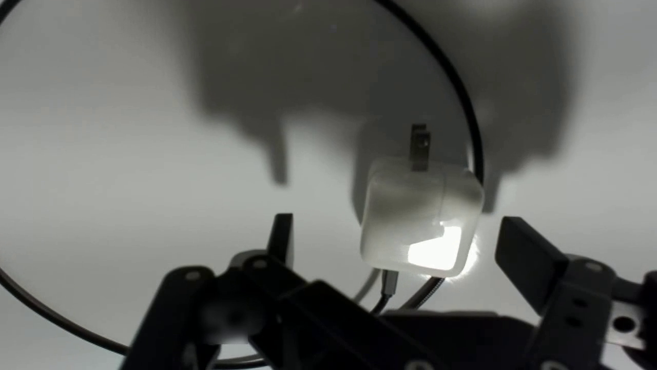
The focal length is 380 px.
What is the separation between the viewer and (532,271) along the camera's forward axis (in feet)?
0.44

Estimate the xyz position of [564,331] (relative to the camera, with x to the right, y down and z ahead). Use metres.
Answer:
(0.050, 0.031, 0.081)

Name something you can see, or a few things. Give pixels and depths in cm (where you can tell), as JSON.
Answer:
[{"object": "block", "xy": [410, 216], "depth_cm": 15.3}, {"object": "cable plug", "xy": [390, 282]}]

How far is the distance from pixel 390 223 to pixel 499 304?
0.305 feet

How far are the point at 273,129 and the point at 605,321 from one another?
0.14m

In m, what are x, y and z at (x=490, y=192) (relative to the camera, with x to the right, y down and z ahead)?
(0.076, 0.003, 0.178)

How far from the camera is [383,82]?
164 millimetres

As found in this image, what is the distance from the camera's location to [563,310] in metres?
0.09

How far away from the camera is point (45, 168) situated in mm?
201

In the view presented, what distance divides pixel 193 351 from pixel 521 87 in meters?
0.16

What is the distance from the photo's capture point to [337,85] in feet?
0.55

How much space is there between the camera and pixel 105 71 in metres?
0.18

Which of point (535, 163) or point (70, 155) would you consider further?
point (70, 155)

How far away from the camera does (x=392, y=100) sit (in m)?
0.17

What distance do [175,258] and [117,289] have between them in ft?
0.16

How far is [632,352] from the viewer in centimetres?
11.4

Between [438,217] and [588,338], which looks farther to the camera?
[438,217]

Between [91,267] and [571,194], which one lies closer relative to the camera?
[571,194]
